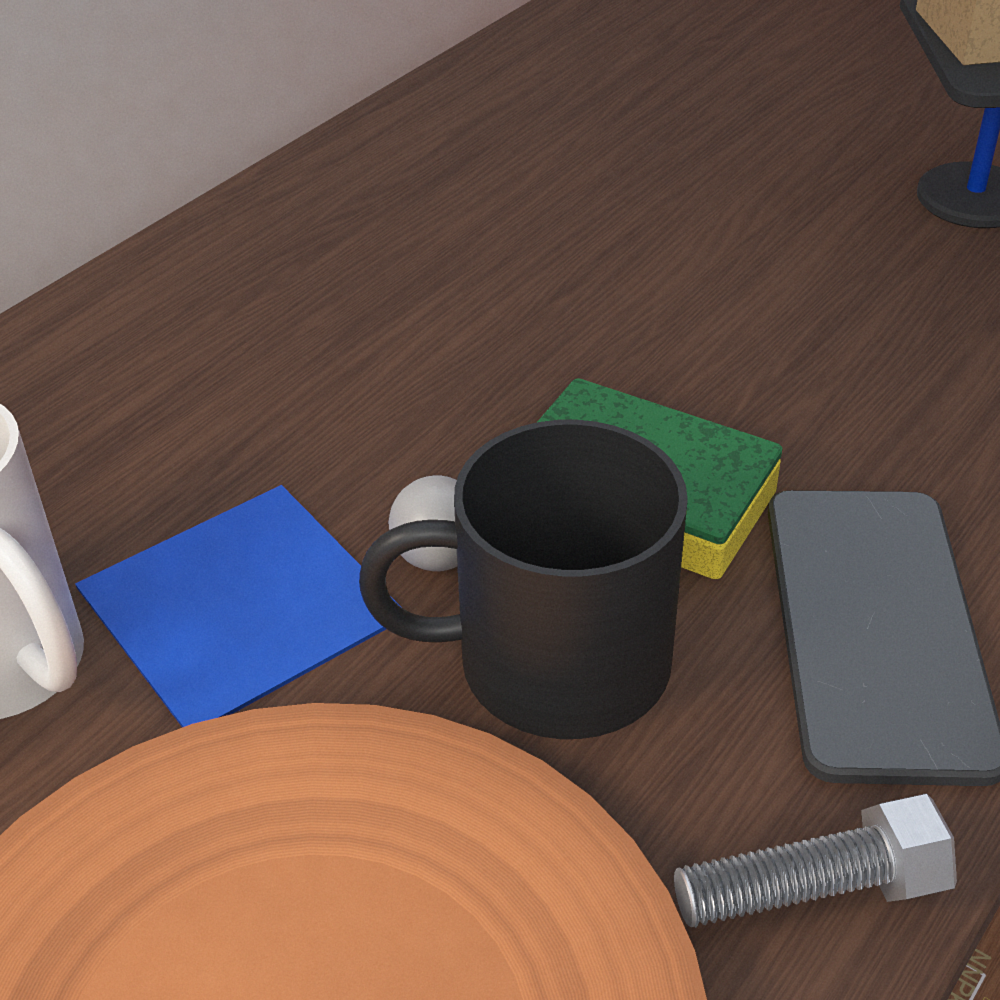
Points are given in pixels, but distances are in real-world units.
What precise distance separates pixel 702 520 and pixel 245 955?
0.810 ft

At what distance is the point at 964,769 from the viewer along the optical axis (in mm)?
518

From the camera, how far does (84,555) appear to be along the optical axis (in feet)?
2.03

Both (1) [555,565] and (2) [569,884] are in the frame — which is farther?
(1) [555,565]

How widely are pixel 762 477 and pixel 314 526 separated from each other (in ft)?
0.63

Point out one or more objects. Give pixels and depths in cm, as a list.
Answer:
- mug (46, 615): 49.1 cm
- tile (234, 606): 59.2 cm

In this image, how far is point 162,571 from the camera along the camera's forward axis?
60.7cm

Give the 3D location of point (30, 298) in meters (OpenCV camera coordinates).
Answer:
(-0.249, -0.107, 0.763)

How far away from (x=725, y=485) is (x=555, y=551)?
79 millimetres

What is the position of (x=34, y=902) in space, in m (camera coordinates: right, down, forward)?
(-0.154, 0.134, 0.478)

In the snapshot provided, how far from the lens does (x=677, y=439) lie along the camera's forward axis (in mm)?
627

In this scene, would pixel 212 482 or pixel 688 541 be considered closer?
pixel 688 541

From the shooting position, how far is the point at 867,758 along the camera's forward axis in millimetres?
522

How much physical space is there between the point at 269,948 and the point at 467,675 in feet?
0.43

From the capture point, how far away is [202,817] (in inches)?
19.91

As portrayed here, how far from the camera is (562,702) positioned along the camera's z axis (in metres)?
0.53

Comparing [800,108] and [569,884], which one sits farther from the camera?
[800,108]

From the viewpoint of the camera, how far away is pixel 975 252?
78.0 centimetres
